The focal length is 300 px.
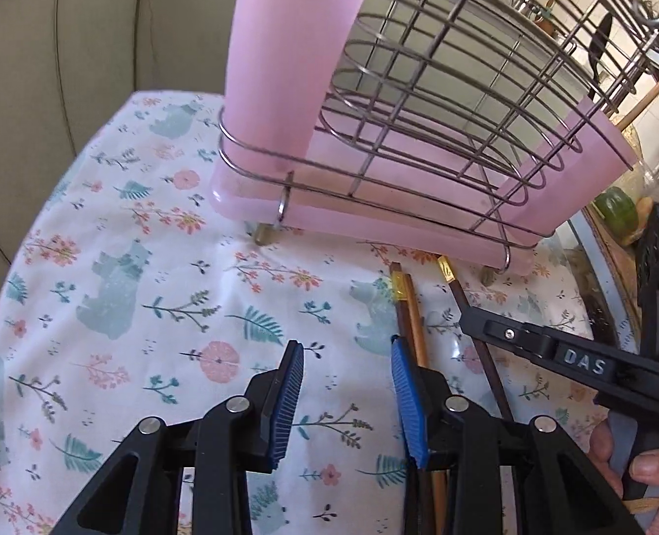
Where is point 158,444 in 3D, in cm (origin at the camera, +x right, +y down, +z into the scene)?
(-4.5, 4.5, 5.9)

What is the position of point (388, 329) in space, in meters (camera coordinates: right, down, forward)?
(0.036, 0.039, 0.183)

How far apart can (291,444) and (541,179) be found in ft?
0.752

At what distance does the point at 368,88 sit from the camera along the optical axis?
32.59 inches

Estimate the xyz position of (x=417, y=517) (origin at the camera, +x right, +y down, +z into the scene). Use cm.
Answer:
(4.4, 13.1, 11.3)

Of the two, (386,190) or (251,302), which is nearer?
(251,302)

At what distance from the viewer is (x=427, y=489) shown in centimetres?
12.0

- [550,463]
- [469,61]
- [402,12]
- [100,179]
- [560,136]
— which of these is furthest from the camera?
[469,61]

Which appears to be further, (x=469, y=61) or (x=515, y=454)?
(x=469, y=61)

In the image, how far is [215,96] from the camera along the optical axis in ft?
0.853

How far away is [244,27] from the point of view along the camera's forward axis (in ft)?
0.317

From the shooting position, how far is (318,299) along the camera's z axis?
0.180 metres

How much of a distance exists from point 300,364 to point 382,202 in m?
0.118

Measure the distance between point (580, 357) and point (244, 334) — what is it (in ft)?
0.545

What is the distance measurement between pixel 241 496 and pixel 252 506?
0.283ft

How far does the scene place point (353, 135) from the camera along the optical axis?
0.698 feet

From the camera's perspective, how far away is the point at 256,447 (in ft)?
0.219

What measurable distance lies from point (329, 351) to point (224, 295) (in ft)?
0.221

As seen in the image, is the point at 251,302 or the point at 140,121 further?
the point at 140,121

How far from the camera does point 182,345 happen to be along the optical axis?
0.143 metres

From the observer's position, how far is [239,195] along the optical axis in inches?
6.62

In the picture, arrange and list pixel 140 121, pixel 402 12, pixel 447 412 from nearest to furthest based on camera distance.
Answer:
pixel 447 412, pixel 140 121, pixel 402 12

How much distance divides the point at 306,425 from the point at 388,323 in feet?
0.266
